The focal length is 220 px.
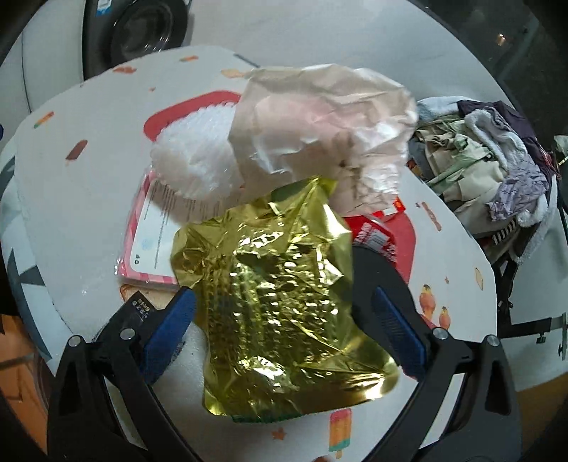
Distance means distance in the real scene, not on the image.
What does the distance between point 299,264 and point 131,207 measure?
6.11 inches

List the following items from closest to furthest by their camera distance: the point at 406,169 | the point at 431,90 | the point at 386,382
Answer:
the point at 386,382, the point at 406,169, the point at 431,90

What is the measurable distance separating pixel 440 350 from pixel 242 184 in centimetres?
13.4

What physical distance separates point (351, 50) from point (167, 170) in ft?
3.363

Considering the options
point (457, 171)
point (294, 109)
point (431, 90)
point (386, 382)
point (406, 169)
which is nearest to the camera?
point (386, 382)

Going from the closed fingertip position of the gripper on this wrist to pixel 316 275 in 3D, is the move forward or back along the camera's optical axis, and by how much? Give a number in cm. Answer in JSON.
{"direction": "back", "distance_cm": 2.5}

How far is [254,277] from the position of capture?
0.104m

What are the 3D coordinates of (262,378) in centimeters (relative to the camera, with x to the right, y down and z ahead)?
(-1.1, 7.7, 9.2)

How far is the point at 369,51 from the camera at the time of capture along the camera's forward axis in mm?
681

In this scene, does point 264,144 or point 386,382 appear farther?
point 264,144

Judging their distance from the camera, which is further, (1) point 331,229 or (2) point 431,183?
(2) point 431,183

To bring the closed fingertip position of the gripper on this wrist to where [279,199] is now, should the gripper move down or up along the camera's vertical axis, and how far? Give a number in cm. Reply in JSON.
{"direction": "up", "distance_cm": 5.2}

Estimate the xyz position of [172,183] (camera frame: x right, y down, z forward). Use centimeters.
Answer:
(-7.7, -3.0, 13.5)

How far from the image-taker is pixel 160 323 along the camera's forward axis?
0.237ft

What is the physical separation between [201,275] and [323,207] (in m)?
0.079

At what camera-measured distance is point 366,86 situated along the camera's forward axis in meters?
0.097

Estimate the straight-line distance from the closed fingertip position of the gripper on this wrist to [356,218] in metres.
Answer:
0.080

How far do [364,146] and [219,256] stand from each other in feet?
0.343

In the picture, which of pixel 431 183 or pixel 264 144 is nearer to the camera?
pixel 264 144

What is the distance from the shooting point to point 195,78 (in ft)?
0.967

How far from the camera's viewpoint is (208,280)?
0.113 meters

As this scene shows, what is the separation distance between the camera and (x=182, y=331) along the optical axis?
87 mm

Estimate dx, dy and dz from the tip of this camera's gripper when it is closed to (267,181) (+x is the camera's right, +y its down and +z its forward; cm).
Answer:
(-1.1, -6.5, 0.1)

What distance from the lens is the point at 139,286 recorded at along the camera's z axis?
0.429 feet

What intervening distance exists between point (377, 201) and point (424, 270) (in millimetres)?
172

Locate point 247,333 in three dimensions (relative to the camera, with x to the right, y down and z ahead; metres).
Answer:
(-0.018, 0.053, 0.099)

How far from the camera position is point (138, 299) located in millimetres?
113
